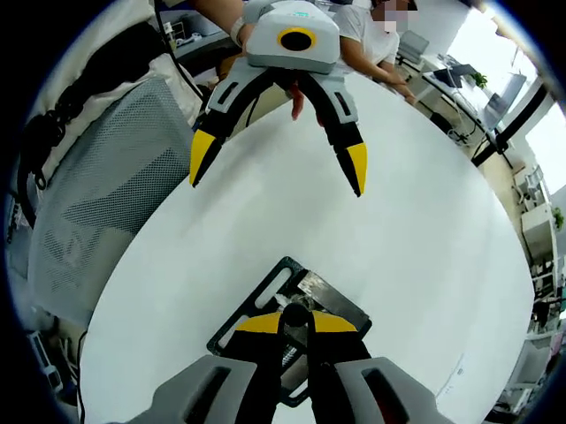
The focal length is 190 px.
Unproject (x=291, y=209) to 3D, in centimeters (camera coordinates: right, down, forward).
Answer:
(0.1, -1.8, 23.6)

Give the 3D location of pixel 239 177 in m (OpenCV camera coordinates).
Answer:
(-0.071, -0.065, 0.247)

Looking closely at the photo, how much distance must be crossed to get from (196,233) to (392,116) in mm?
443

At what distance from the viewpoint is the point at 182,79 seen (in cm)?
20.7

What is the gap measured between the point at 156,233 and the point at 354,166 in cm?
26.2

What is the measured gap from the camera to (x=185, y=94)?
219mm

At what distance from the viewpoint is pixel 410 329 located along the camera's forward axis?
0.191 m

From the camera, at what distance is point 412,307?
20.1 cm

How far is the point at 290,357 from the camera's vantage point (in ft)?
0.493

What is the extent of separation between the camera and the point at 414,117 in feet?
1.106

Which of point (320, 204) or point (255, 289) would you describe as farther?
point (320, 204)

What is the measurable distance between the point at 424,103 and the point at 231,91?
8.687 feet

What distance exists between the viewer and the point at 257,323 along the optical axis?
0.087m

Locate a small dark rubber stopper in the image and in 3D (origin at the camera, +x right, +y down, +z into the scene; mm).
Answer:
(296, 315), at (4, 61, 114)

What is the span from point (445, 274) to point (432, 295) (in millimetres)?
47

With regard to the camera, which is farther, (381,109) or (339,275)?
(381,109)

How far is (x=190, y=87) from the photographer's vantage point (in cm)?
23.1

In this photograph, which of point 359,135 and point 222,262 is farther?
point 222,262
